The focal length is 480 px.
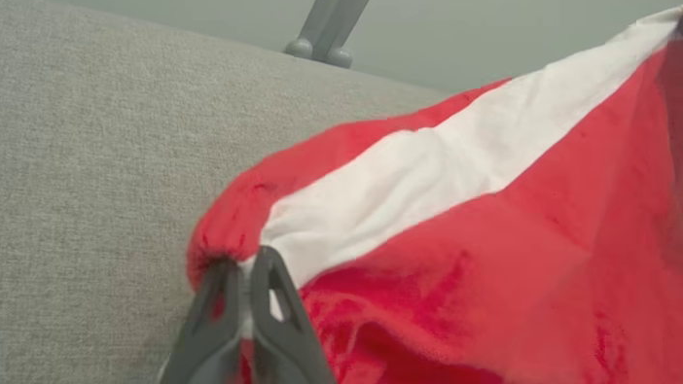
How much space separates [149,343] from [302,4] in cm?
58.2

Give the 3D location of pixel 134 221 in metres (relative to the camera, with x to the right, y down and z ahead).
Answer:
(-0.086, 0.012, 0.188)

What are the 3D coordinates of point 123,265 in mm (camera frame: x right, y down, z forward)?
(-84, 28, 171)

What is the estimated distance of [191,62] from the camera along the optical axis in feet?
0.99

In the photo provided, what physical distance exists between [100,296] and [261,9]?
556 mm

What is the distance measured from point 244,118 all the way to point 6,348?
0.18 m

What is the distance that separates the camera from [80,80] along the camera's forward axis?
233mm

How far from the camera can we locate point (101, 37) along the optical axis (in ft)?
0.91

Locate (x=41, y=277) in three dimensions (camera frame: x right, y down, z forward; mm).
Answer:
(-107, 30, 151)

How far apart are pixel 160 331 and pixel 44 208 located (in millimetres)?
70

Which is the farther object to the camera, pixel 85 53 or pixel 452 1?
pixel 452 1

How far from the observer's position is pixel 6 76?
0.21 metres

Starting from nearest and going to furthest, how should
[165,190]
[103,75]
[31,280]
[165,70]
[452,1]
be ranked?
[31,280]
[165,190]
[103,75]
[165,70]
[452,1]

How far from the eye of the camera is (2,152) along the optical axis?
0.18m

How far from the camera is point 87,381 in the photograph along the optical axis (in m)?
0.14

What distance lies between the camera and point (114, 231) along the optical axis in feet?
0.59

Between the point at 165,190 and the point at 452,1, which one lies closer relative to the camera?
the point at 165,190

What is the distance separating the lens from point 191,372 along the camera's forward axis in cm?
6.7

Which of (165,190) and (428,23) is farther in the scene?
(428,23)

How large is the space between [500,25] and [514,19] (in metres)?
0.02

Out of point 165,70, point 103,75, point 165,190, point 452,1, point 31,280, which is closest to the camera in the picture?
point 31,280

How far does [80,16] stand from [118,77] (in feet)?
0.27

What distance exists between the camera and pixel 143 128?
0.23 meters
